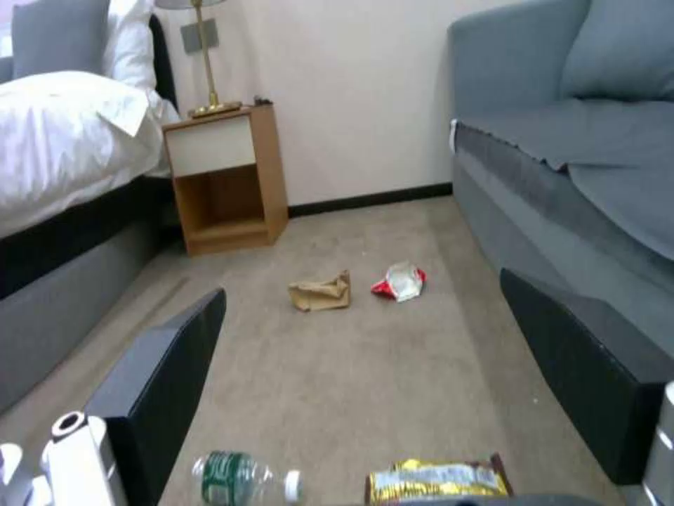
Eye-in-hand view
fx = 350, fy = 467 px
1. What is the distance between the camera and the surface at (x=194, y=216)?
The camera is 157.9cm from the surface at (x=194, y=216).
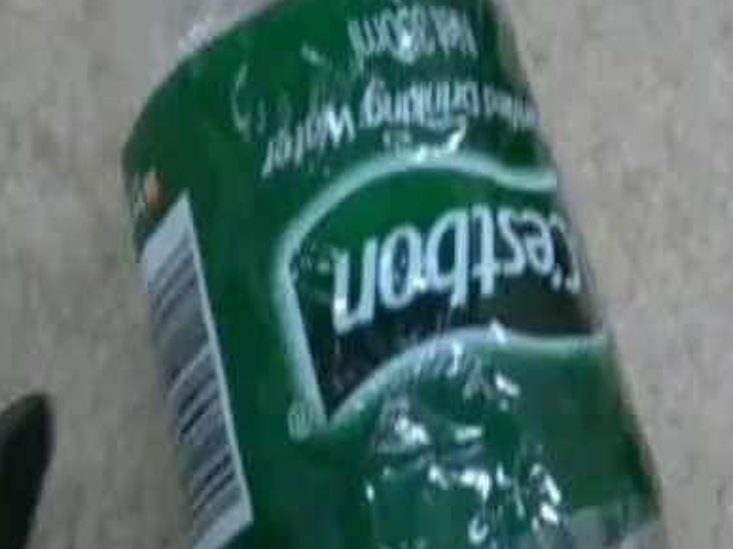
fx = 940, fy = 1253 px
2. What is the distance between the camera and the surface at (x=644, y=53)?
The camera is 21.2cm from the surface at (x=644, y=53).
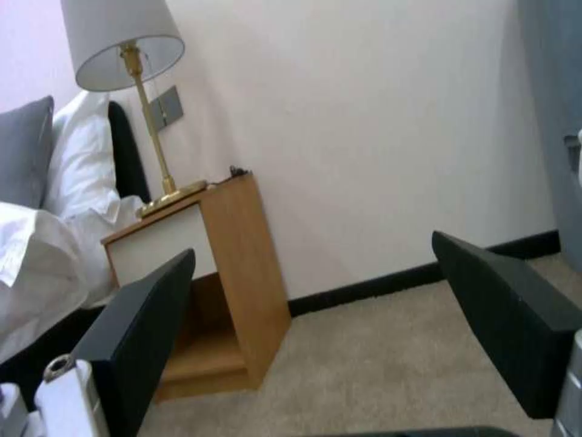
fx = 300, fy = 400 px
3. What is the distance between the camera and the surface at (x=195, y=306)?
The camera is 118.7cm from the surface at (x=195, y=306).
